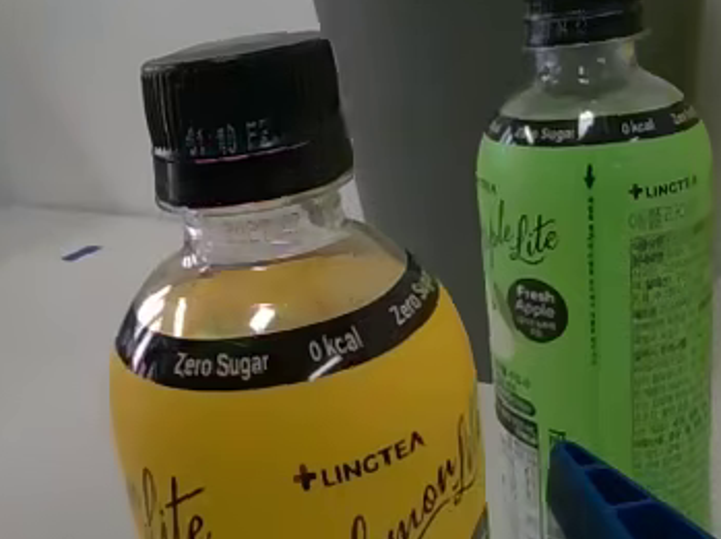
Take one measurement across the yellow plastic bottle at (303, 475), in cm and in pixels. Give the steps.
Real size ≈ 5.8 cm
Edge pixels: (126, 494), (482, 457)
Size in pixels = sqrt((482 - 126)^2 + (494 - 457)^2) = 358 px
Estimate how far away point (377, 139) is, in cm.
40.8
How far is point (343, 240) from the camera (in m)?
0.126
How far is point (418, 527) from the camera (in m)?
0.120
